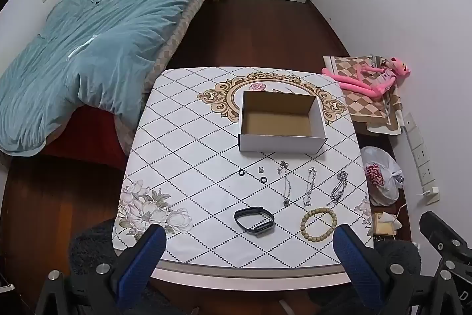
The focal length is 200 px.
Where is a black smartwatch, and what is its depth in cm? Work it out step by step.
Position in the image: (251, 210)
Edge pixels: (254, 207), (254, 234)
Apparent size = 234 - 207 = 27 px
Physical size: about 5.3 cm
Depth = focal length * physical size / apparent size = 200 * 5.3 / 27 = 39.3 cm
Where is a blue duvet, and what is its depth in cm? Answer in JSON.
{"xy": [133, 10], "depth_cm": 56.1}
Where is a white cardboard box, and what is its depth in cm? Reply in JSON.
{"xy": [282, 122], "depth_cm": 48.6}
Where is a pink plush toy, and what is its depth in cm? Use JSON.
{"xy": [394, 70], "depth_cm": 72.4}
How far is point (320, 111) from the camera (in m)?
0.420
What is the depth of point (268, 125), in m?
0.482
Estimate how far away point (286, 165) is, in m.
0.442
